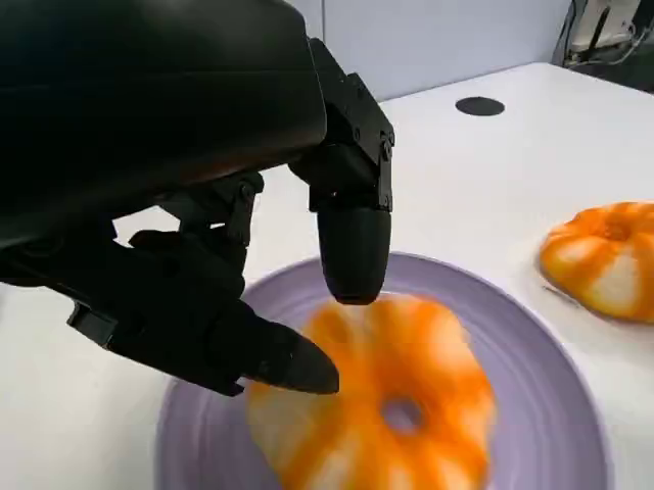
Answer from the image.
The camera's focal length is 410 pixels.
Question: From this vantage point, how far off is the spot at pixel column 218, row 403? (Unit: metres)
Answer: 0.208 m from the camera.

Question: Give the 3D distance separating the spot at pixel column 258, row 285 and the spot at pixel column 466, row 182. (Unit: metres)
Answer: I get 0.211 m.

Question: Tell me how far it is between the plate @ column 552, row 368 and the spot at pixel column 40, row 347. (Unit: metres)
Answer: I get 0.296 m.

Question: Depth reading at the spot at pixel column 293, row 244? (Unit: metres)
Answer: Somewhere near 0.307 m.

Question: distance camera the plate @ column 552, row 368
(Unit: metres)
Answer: Depth: 0.196 m.

